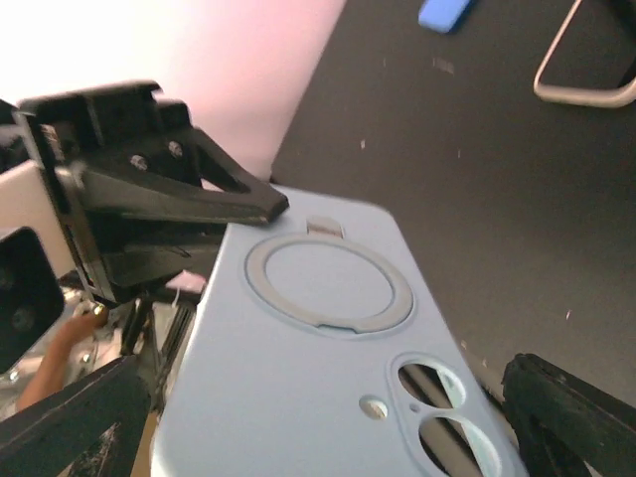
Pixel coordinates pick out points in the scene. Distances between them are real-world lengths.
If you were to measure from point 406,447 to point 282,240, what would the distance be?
0.08 meters

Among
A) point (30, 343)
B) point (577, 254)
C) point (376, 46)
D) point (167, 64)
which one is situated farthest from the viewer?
point (167, 64)

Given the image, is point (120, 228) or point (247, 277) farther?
point (120, 228)

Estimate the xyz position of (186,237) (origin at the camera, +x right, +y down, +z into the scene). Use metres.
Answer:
(-0.054, -0.001, 0.165)

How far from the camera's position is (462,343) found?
313 mm

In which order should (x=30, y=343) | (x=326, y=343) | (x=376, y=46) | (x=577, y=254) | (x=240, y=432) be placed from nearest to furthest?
1. (x=240, y=432)
2. (x=326, y=343)
3. (x=30, y=343)
4. (x=577, y=254)
5. (x=376, y=46)

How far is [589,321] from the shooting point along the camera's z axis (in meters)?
0.24

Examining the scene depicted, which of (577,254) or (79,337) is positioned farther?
(79,337)

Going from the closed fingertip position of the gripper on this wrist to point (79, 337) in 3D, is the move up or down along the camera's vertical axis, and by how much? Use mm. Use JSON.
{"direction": "down", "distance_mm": 279}

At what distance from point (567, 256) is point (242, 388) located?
26.4cm

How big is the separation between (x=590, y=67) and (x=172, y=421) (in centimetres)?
34.8

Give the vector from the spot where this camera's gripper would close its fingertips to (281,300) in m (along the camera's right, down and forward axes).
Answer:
(-0.012, -0.017, 0.012)

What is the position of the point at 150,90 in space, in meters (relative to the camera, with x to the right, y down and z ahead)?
(-0.079, -0.072, 0.187)

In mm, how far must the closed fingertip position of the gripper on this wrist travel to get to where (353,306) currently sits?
25

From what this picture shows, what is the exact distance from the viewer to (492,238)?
31.4cm

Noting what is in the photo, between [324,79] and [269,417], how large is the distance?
2.107 feet

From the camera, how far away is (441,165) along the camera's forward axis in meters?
0.38

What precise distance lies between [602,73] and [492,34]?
0.13 m

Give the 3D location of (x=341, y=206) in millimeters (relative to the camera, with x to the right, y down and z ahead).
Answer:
(13, -16, 182)

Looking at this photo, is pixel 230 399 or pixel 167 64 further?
pixel 167 64

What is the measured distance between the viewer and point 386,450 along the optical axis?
0.07 metres

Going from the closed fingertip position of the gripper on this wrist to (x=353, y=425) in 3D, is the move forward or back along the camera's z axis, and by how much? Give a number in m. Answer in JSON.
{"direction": "back", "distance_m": 0.018}

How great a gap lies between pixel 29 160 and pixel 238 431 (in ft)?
0.61

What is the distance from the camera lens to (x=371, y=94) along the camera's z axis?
51.5 centimetres

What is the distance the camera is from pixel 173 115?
0.624ft

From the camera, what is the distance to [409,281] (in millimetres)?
135

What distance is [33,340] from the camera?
144mm
